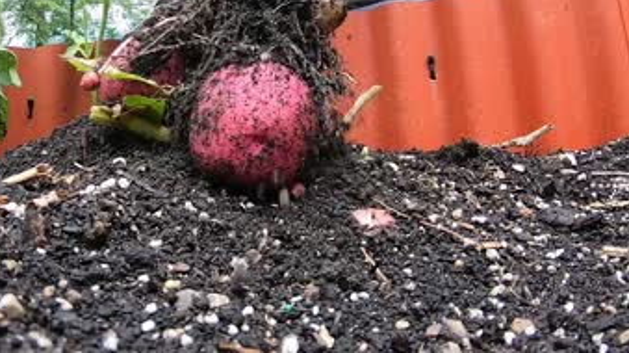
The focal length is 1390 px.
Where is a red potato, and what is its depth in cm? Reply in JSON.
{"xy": [253, 125], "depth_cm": 87.4}
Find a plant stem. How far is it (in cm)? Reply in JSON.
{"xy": [104, 0], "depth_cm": 106.7}
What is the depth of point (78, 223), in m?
0.811
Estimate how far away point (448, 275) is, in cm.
82.2
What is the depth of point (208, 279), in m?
0.787
